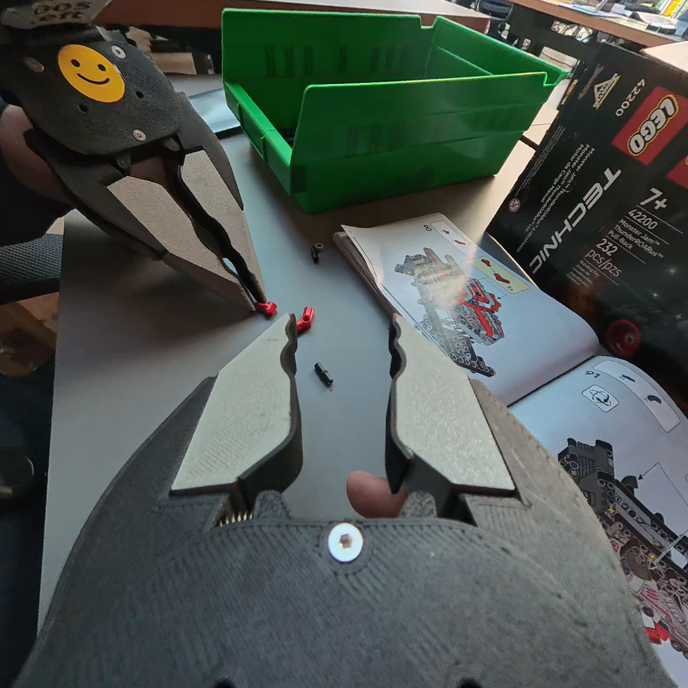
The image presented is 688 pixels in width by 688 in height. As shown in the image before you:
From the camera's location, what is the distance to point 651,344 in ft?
0.655

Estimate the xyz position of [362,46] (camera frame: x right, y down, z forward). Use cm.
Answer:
(2.3, -36.9, 35.9)

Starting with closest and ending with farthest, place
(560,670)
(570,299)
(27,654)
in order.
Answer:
1. (560,670)
2. (27,654)
3. (570,299)

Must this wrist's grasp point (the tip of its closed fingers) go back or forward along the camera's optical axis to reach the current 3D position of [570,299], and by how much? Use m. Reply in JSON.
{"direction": "forward", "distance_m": 0.084}

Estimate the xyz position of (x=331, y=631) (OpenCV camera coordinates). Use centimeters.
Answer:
(-0.2, 4.0, 4.0)

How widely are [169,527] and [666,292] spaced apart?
0.280m

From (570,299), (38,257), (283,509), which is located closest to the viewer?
(283,509)

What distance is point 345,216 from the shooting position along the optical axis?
0.291 meters

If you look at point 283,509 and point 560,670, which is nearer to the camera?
point 560,670

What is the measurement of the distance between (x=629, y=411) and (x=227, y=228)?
0.915ft

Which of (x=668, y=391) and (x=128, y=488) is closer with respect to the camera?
(x=128, y=488)

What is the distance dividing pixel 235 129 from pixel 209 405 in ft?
1.394

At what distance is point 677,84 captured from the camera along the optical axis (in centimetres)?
15.7

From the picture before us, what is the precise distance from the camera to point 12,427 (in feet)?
0.521

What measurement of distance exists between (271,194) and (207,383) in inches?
10.66

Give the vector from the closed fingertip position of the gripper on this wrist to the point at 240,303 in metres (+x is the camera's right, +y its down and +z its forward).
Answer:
(-0.072, -0.014, 0.049)

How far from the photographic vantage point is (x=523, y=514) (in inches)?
2.28

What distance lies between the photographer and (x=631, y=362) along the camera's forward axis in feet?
0.703

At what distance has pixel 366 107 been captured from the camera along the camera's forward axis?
22.5 centimetres

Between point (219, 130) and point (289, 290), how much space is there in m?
0.265

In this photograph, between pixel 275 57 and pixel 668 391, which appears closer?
pixel 668 391

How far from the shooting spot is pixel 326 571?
0.046 metres

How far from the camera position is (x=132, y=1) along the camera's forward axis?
0.387 m

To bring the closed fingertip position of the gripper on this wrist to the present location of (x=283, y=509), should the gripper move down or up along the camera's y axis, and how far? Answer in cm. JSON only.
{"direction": "down", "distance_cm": 4.7}

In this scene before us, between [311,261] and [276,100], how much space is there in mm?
261

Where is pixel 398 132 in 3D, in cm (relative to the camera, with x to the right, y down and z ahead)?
(4.8, -18.7, 25.5)

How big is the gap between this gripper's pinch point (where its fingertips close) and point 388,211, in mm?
201
